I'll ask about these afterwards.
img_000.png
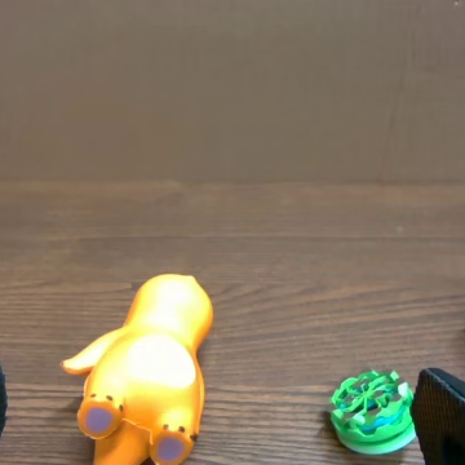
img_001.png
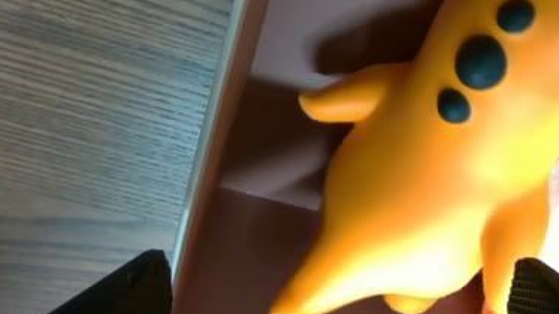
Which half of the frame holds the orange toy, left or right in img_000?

Left

